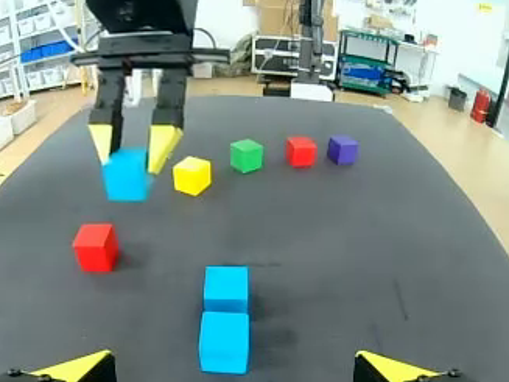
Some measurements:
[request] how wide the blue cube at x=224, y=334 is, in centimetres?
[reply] About 3.0 centimetres
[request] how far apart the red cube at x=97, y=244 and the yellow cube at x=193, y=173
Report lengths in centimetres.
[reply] About 13.7 centimetres
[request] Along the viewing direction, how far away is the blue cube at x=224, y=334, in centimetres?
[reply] About 19.7 centimetres
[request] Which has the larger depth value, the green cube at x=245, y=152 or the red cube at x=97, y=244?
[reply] The green cube
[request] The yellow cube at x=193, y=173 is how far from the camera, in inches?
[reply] About 13.7 inches
